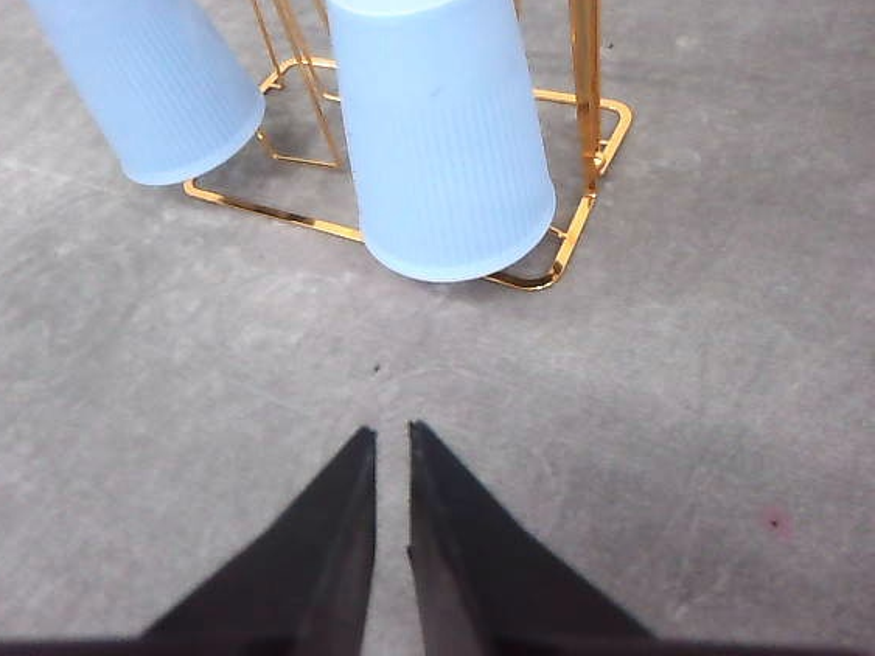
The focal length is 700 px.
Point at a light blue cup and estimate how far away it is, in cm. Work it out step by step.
Position in the image: (171, 100)
Edges: (73, 80), (198, 7)
Size in pixels = sqrt((198 - 73)^2 + (80 - 7)^2) = 145 px
Physical size ≈ 6.6 cm
Depth = focal length * physical size / size in pixels = 700 * 6.6 / 145 = 31.9 cm
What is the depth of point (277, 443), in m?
0.296
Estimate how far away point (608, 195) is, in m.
0.339
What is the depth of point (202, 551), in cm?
27.4
